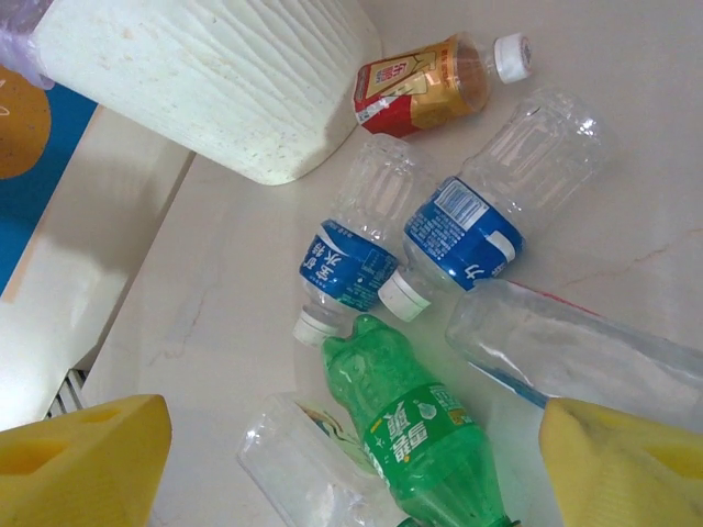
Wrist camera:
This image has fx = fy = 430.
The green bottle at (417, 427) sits 5.6 inches from the gripper's fingertips.
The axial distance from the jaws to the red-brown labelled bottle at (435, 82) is 10.3 inches.
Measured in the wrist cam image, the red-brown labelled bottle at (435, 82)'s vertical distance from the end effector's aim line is 2.0 inches up.
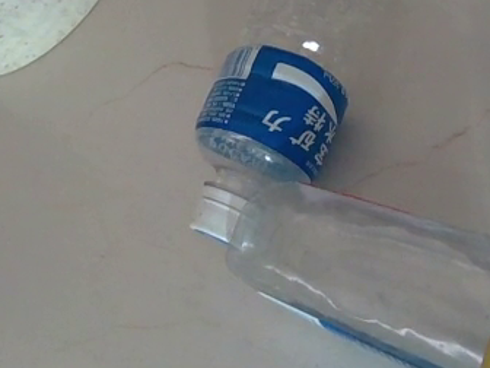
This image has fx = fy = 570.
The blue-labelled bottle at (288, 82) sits 6.9 inches from the gripper's fingertips.
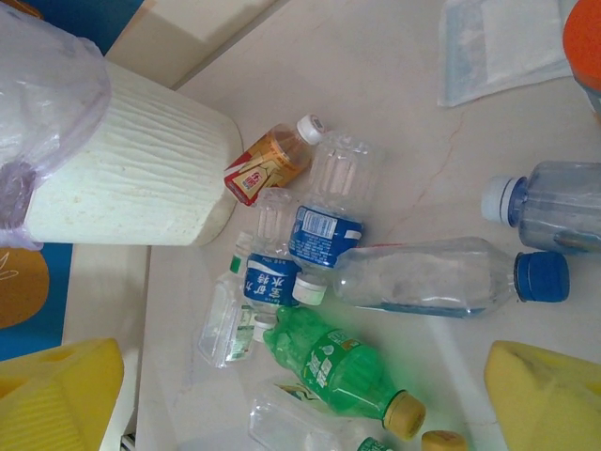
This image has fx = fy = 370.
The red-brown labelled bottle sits 13.0 inches from the gripper's fingertips.
